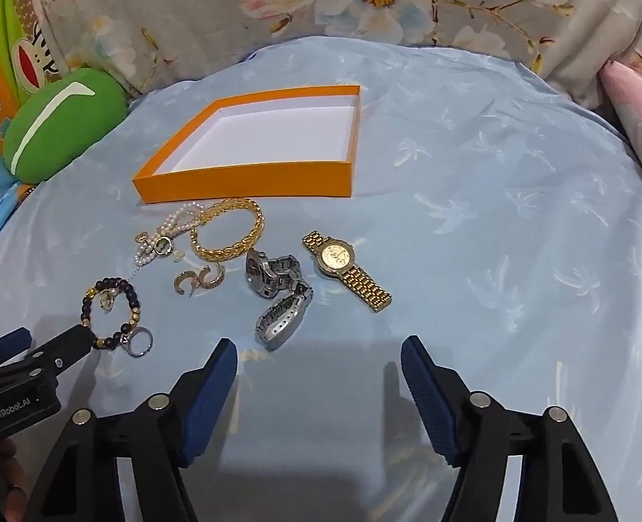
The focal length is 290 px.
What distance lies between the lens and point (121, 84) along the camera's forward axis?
1.609ft

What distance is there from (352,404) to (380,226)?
0.118 m

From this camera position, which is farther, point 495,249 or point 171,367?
point 495,249

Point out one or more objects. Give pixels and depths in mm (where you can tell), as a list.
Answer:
- pearl strand [173, 230]
- gold watch [346, 262]: 170 mm
- gold chain bracelet [229, 232]
- green cushion [61, 119]
- silver ring [136, 341]
- empty orange box [243, 183]: 220 mm

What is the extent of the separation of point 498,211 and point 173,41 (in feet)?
2.186

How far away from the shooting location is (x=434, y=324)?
144mm

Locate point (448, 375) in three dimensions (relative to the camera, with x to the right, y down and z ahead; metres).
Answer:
(0.043, 0.038, 0.084)

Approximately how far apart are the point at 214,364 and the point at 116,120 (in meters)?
0.688

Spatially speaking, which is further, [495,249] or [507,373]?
[495,249]

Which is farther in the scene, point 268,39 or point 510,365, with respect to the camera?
point 268,39

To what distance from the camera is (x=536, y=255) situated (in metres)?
0.163

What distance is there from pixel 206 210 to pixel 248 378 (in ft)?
0.489

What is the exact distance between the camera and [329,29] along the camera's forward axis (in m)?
0.430

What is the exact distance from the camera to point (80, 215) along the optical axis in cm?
26.8

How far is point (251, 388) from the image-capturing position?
13.2 centimetres

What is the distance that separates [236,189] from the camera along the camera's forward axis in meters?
0.225

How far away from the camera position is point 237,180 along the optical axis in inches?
8.58

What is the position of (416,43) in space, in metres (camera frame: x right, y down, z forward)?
(0.188, -0.430, 0.429)
